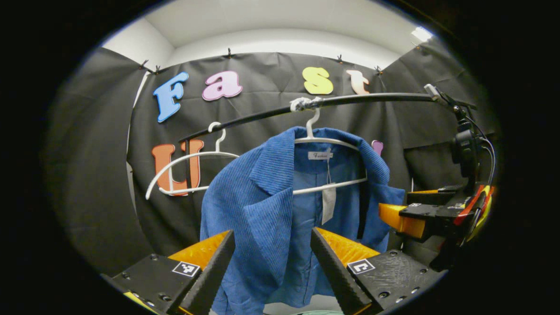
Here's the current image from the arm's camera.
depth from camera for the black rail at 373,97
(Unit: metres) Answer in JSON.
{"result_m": 0.20}

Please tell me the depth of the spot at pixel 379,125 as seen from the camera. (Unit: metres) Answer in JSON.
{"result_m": 0.70}

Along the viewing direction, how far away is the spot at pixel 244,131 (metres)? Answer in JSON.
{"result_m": 0.65}

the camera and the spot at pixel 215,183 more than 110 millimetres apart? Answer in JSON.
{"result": true}

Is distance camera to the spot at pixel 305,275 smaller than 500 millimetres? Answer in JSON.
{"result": true}

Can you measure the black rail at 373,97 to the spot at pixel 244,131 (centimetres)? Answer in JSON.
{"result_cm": 55}

